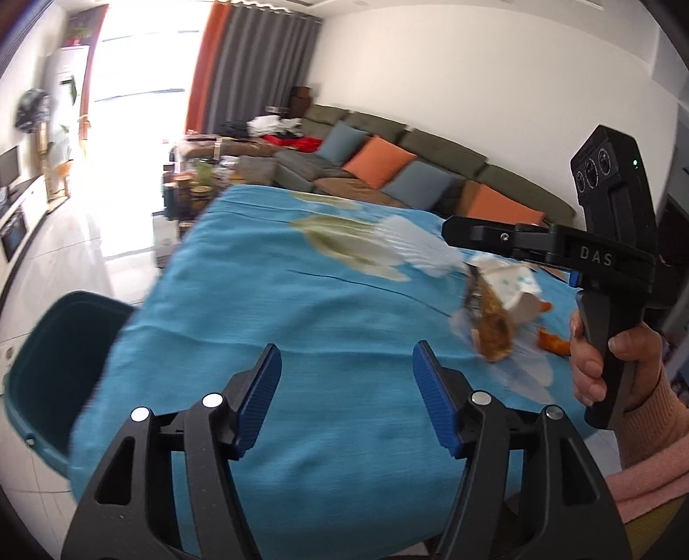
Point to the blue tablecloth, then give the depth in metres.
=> (258, 302), 0.21 metres
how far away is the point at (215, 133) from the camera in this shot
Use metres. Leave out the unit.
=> 2.62
